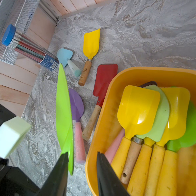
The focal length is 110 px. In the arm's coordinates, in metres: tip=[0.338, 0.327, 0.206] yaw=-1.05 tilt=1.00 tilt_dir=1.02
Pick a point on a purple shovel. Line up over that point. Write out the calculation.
Purple shovel: pixel (77, 105)
Where the gripper would land: (132, 150)
Offset right in the image ≈ -0.161 m
Offset up in the image ≈ 0.119 m
Image right, in the arm's axes = (cos(yaw), sin(yaw)) = (cos(-1.05), sin(-1.05)) = (0.498, -0.867)
Image up, in the arm's axes = (-sin(yaw), cos(yaw)) = (0.867, 0.498)
Move = offset right * image right + offset up * image up = -0.161 * (0.498, -0.867) + 0.119 * (0.867, 0.498) = (0.023, 0.199) m
New position = tip + move = (0.338, 0.327) + (0.023, 0.199) = (0.361, 0.526) m
Length of the move = sqrt(0.023^2 + 0.199^2) = 0.200 m
Lined up before the move (within 0.02 m)? 0.200 >= 0.02, so no
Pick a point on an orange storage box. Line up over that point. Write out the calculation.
Orange storage box: pixel (170, 69)
Where the gripper would land: (132, 150)
Offset right in the image ≈ 0.087 m
Offset up in the image ≈ 0.119 m
Image right, in the arm's axes = (cos(yaw), sin(yaw)) = (cos(-1.05), sin(-1.05)) = (0.498, -0.867)
Image up, in the arm's axes = (-sin(yaw), cos(yaw)) = (0.867, 0.498)
Move = offset right * image right + offset up * image up = 0.087 * (0.498, -0.867) + 0.119 * (0.867, 0.498) = (0.146, -0.016) m
New position = tip + move = (0.338, 0.327) + (0.146, -0.016) = (0.484, 0.311) m
Length of the move = sqrt(0.146^2 + (-0.016)^2) = 0.147 m
Lined up before the move (within 0.02 m)? 0.147 >= 0.02, so no
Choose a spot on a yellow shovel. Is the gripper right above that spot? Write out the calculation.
Yellow shovel: pixel (91, 42)
Where the gripper would land: (132, 150)
Offset right in the image ≈ -0.090 m
Offset up in the image ≈ 0.314 m
Image right, in the arm's axes = (cos(yaw), sin(yaw)) = (cos(-1.05), sin(-1.05)) = (0.498, -0.867)
Image up, in the arm's axes = (-sin(yaw), cos(yaw)) = (0.867, 0.498)
Move = offset right * image right + offset up * image up = -0.090 * (0.498, -0.867) + 0.314 * (0.867, 0.498) = (0.227, 0.234) m
New position = tip + move = (0.338, 0.327) + (0.227, 0.234) = (0.565, 0.561) m
Length of the move = sqrt(0.227^2 + 0.234^2) = 0.326 m
Lined up (within 0.02 m)? 0.326 >= 0.02, so no
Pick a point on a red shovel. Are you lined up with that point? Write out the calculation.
Red shovel: pixel (105, 80)
Where the gripper would land: (132, 150)
Offset right in the image ≈ -0.050 m
Offset up in the image ≈ 0.167 m
Image right, in the arm's axes = (cos(yaw), sin(yaw)) = (cos(-1.05), sin(-1.05)) = (0.498, -0.867)
Image up, in the arm's axes = (-sin(yaw), cos(yaw)) = (0.867, 0.498)
Move = offset right * image right + offset up * image up = -0.050 * (0.498, -0.867) + 0.167 * (0.867, 0.498) = (0.120, 0.127) m
New position = tip + move = (0.338, 0.327) + (0.120, 0.127) = (0.458, 0.454) m
Length of the move = sqrt(0.120^2 + 0.127^2) = 0.175 m
Lined up (within 0.02 m)? 0.175 >= 0.02, so no
